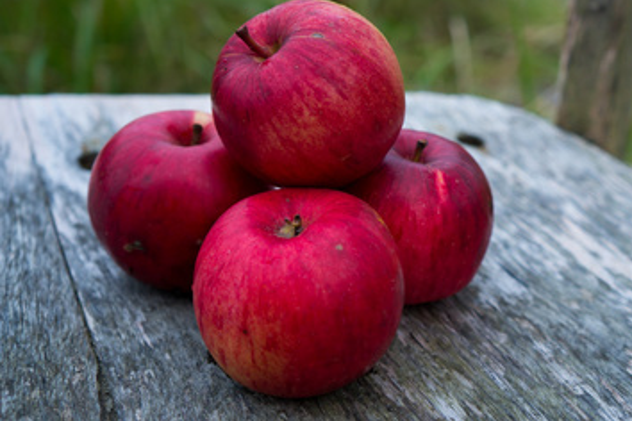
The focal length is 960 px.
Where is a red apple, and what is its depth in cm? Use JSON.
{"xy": [299, 291], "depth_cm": 30.9}
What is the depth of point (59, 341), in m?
0.349
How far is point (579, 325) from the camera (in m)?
0.387
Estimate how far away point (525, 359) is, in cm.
36.4
